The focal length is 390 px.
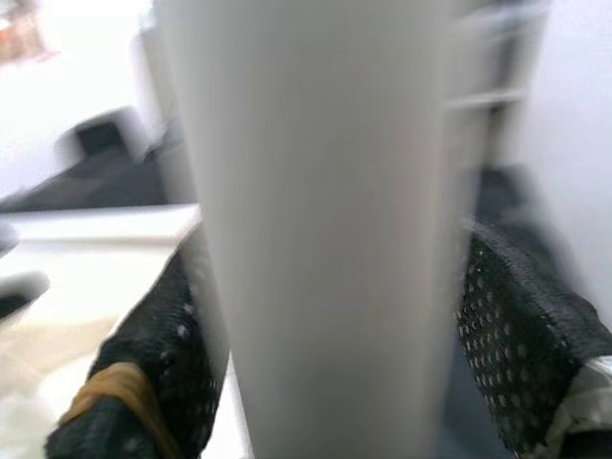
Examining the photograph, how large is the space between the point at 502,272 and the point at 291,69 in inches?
1.93

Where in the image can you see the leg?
(316, 230)

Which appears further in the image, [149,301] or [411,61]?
[149,301]

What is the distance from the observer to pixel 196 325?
63 mm

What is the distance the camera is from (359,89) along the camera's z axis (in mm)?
49

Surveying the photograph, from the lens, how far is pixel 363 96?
0.049 m

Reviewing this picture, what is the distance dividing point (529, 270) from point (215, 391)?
0.191 ft

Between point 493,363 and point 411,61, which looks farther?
point 493,363

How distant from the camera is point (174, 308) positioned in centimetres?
6.3

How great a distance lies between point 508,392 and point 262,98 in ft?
0.199

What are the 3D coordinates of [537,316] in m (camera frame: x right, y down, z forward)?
(0.036, 0.014, 0.060)

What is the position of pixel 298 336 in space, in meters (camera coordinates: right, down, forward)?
(-0.001, 0.016, 0.057)

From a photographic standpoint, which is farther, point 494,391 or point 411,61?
point 494,391

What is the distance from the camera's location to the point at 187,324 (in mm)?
62

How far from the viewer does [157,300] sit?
65 mm

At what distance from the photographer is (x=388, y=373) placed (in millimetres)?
58

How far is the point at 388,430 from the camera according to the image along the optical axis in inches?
2.45
